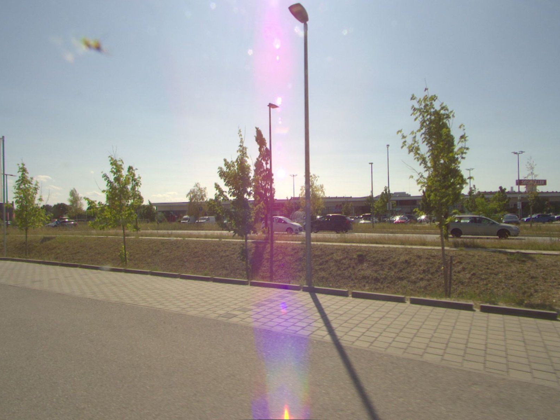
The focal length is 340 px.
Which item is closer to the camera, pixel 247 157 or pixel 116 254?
pixel 247 157

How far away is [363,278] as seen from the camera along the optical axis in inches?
526

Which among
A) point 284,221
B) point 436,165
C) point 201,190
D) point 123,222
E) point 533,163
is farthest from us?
point 201,190

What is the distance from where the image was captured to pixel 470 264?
1215cm

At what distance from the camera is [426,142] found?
10465mm

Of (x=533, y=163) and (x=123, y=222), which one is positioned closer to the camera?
(x=123, y=222)

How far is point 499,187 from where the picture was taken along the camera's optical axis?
186ft

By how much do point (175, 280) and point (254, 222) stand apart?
5.55 meters

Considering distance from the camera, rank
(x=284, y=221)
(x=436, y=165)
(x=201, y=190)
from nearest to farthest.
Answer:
1. (x=436, y=165)
2. (x=284, y=221)
3. (x=201, y=190)

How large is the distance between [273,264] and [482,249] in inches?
372

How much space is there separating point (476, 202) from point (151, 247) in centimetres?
3629

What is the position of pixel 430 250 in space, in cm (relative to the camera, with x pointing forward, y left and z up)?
(1413, -619, -159)

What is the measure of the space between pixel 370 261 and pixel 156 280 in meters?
8.76

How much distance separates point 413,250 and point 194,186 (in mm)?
40939

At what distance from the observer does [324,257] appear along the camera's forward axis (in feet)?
50.2

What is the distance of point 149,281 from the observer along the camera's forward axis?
856 centimetres

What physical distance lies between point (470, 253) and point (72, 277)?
1315cm

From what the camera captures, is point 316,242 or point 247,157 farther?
point 316,242

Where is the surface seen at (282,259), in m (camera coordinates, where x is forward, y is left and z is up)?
(16.09, -0.11, -2.23)

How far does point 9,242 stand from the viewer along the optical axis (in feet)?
81.1

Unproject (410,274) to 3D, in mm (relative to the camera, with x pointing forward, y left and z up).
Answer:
(12709, -4823, -2306)

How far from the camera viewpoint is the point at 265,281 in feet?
48.7

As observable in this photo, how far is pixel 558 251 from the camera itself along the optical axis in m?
14.4
